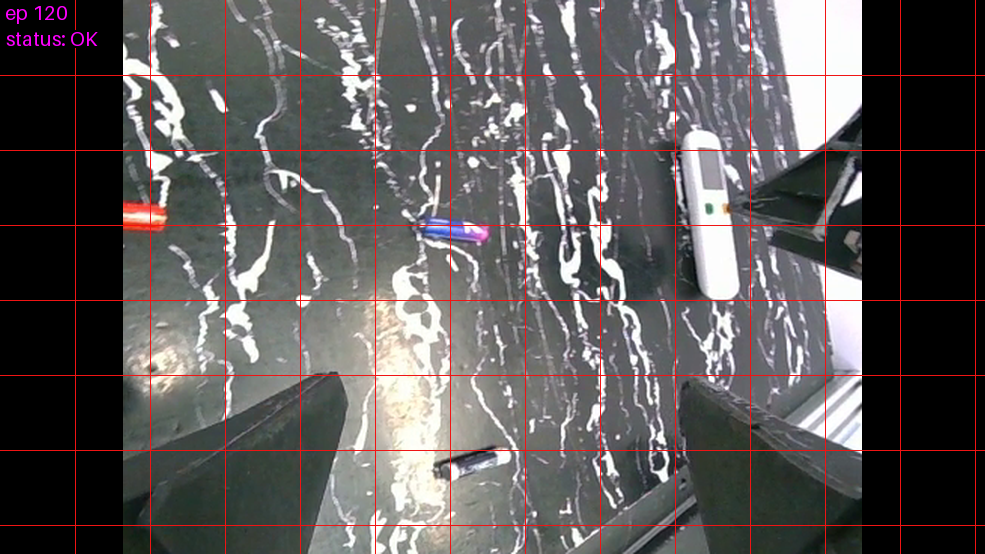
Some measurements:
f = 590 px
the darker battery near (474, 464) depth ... 32.2 centimetres
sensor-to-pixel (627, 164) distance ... 46.0 centimetres
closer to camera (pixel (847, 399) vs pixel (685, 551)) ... pixel (685, 551)
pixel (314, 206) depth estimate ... 29.1 centimetres
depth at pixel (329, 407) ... 14.1 centimetres
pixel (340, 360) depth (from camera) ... 28.9 centimetres
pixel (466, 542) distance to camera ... 32.3 centimetres
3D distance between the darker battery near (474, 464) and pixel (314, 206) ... 16.1 centimetres
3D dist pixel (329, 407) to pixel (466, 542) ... 21.9 centimetres
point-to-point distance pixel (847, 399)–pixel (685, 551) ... 39.9 centimetres
